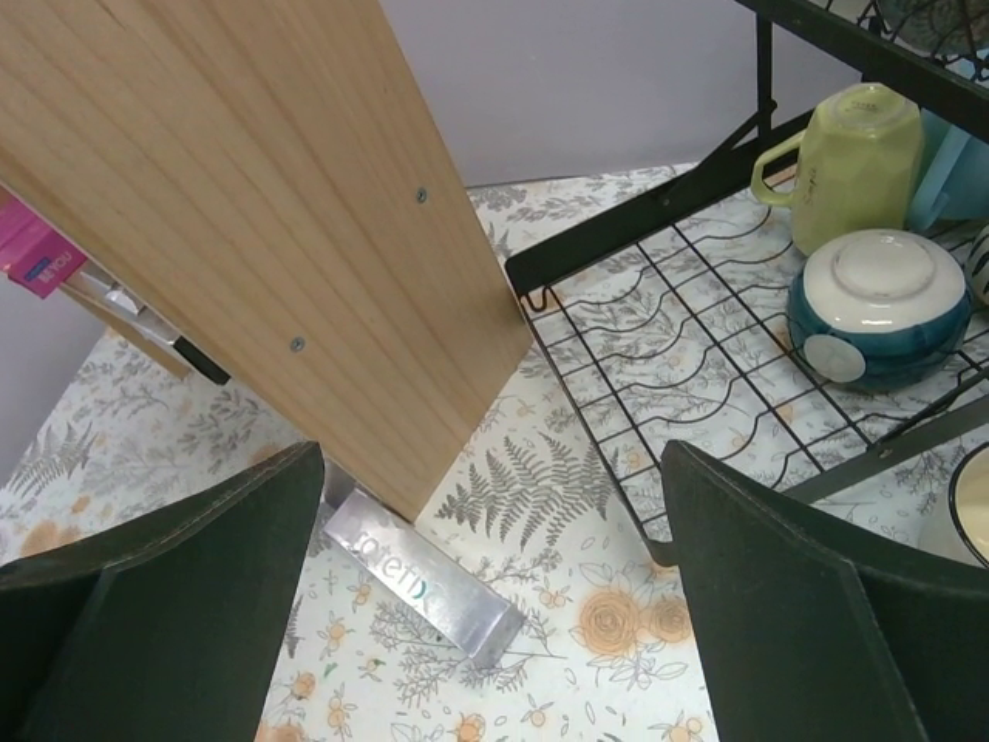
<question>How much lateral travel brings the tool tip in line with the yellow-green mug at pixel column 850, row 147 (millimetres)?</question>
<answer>240 millimetres right, approximately.</answer>
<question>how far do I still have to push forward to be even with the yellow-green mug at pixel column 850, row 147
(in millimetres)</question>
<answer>The yellow-green mug at pixel column 850, row 147 is 300 millimetres ahead.</answer>
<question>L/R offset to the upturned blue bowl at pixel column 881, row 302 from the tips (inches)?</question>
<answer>Roughly 9.7 inches right.</answer>
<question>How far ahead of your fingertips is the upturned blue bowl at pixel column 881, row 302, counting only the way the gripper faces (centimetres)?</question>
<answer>20.2 centimetres along the approach axis.</answer>
